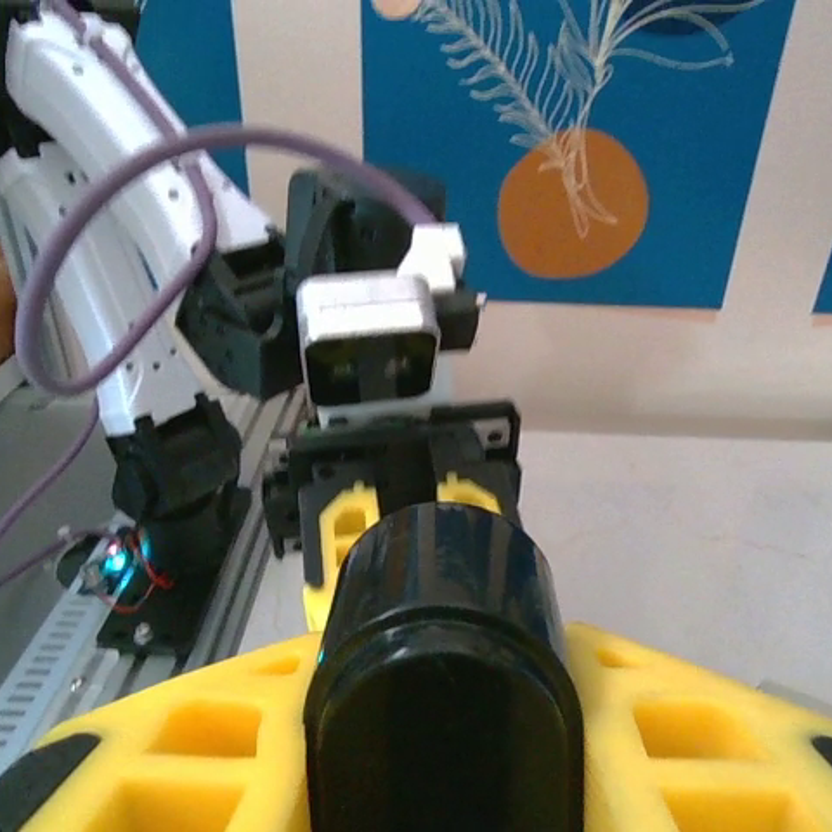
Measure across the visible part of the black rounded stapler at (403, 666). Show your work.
Physical size ≈ 2.4 cm
Endpoints: (316, 666), (565, 666)
Size in the image = 565 - 316 = 249 px
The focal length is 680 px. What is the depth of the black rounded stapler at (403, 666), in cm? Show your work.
Depth = focal length · physical size / size in the image = 680 · 2.4 / 249 = 6.6 cm
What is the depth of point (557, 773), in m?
0.060
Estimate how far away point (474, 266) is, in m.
0.764
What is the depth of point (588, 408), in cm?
85.6
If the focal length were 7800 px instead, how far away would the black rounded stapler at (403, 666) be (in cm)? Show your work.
Depth = focal length · physical size / size in the image = 7800 · 2.4 / 249 = 75.2 cm
